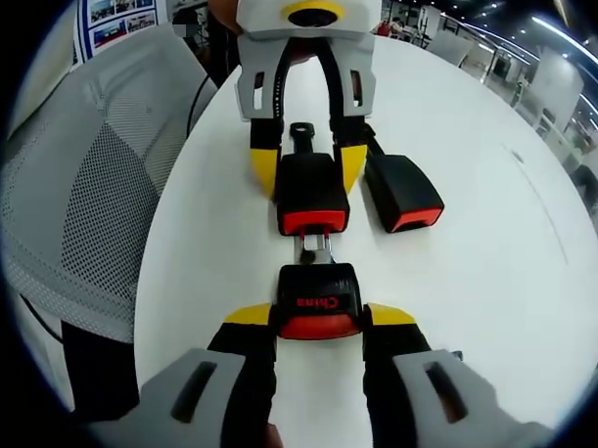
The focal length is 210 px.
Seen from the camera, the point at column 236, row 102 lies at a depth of 300 mm.
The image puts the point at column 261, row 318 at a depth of 92 mm.
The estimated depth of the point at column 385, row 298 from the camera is 133 mm.
